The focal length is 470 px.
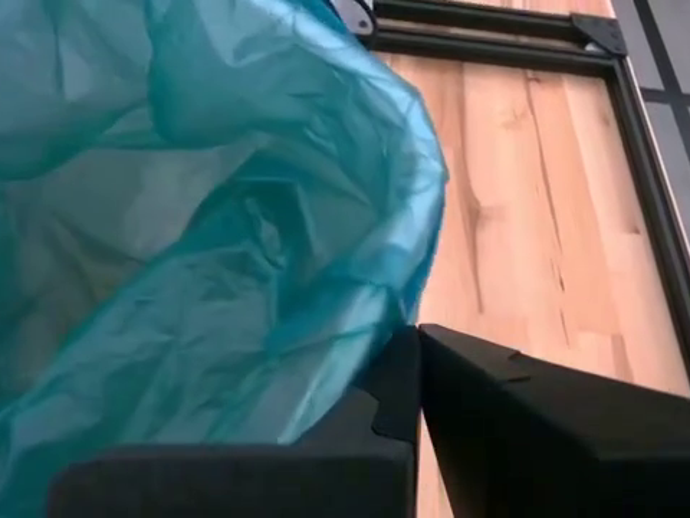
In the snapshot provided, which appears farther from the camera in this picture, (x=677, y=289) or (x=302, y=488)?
(x=677, y=289)

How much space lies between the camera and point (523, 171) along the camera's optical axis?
0.47 meters

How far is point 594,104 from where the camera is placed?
0.52m

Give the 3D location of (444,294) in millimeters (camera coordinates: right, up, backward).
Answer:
(87, -31, -402)

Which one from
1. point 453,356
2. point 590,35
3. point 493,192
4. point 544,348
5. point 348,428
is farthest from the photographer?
point 590,35

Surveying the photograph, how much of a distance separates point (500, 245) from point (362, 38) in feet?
0.87

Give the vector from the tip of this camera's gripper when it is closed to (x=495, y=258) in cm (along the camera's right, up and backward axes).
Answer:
(12.1, 2.0, -31.2)

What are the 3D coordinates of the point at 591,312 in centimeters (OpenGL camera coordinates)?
(22.2, -4.9, -40.5)

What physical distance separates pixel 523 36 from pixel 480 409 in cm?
58.7

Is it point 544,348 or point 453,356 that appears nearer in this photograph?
point 453,356

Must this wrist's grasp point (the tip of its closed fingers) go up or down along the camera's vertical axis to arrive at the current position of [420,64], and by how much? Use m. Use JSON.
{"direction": "up", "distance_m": 0.237}

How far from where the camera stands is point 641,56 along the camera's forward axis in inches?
68.54

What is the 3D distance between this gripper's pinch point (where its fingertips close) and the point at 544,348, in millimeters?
323

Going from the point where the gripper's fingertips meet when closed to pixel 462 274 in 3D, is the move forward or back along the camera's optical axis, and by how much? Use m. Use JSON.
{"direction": "forward", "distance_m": 0.303}

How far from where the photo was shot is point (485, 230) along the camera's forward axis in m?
0.43

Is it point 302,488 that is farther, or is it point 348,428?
point 348,428

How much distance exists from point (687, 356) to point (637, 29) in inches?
77.01

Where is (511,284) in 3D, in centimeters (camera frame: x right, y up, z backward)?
(15.0, -2.3, -41.1)

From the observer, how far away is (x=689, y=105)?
5.414ft

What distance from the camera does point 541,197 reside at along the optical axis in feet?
1.49

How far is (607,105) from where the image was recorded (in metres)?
0.52

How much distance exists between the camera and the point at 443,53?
20.44 inches

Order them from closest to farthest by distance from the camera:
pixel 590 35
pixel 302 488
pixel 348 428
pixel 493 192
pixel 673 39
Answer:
pixel 302 488 < pixel 348 428 < pixel 493 192 < pixel 590 35 < pixel 673 39

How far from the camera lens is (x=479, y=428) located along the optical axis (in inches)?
2.39

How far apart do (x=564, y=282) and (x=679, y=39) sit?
203.2 centimetres

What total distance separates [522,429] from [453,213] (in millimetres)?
392
